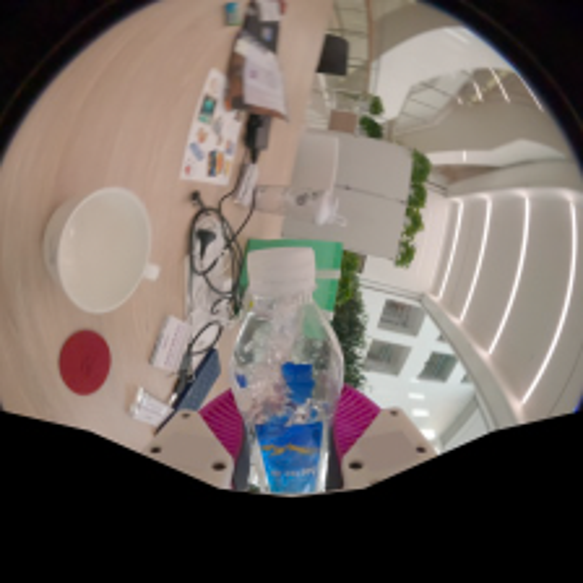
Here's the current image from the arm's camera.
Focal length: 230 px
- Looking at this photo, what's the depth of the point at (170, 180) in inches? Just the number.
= 10
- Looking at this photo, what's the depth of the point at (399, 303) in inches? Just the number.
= 276
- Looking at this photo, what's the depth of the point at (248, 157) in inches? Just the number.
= 18
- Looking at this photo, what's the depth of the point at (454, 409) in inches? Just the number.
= 171
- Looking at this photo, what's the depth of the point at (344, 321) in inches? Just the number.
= 176
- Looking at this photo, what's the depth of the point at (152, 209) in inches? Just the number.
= 10
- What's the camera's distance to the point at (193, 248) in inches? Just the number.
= 14
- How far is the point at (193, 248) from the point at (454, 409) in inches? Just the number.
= 274
